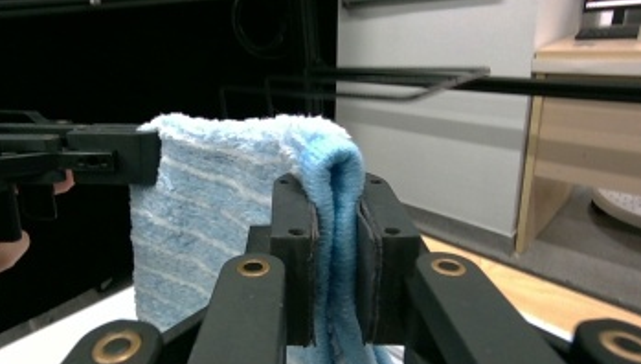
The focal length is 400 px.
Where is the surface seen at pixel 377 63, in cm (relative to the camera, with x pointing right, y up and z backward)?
(22.8, 48.2, -163.6)

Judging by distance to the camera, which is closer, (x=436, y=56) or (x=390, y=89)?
(x=436, y=56)

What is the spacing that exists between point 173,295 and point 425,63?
58.32 inches

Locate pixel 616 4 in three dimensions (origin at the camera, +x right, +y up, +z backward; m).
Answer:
(1.001, 0.604, -1.416)

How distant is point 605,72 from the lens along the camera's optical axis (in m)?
1.141

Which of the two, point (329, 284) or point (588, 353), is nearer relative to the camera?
point (588, 353)

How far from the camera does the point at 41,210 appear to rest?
20.0 cm

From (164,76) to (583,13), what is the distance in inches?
59.06

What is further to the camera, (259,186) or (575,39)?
(575,39)

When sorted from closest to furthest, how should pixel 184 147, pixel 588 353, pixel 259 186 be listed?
pixel 588 353, pixel 259 186, pixel 184 147

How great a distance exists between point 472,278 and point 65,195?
1.445 metres

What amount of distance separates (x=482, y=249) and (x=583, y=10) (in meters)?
0.936

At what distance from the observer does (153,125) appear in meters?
0.176

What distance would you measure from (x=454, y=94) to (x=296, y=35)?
24.25 inches

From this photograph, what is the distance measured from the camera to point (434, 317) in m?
0.063

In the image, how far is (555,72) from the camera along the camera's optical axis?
123.1 centimetres

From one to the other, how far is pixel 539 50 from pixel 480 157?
401 millimetres

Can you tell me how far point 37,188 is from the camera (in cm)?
19.2

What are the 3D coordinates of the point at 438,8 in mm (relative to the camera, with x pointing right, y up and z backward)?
(403, 600, -1397)

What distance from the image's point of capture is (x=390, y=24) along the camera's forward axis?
1.543 meters

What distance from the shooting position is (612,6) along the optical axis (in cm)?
142.2

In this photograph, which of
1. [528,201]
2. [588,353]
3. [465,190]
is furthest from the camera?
[465,190]

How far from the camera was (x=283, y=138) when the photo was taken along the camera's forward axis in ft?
0.371
